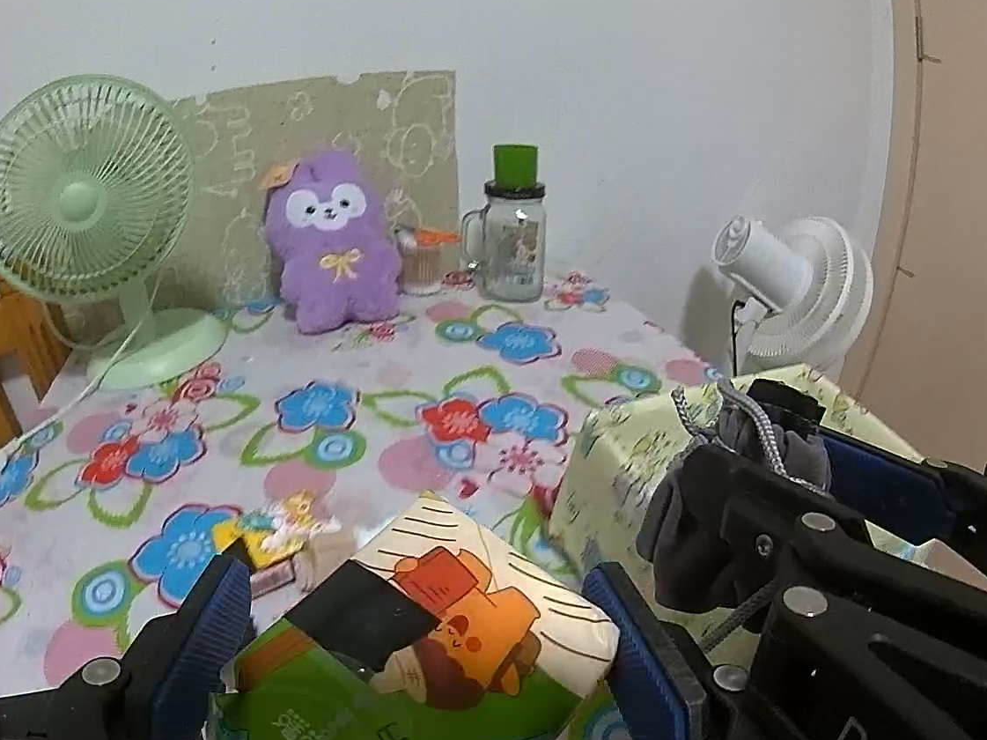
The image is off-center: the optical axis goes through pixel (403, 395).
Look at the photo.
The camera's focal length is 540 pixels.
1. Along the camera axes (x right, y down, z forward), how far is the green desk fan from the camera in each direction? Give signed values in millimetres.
(-279, -195, 364)
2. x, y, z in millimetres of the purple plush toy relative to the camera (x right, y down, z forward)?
(-96, -217, 569)
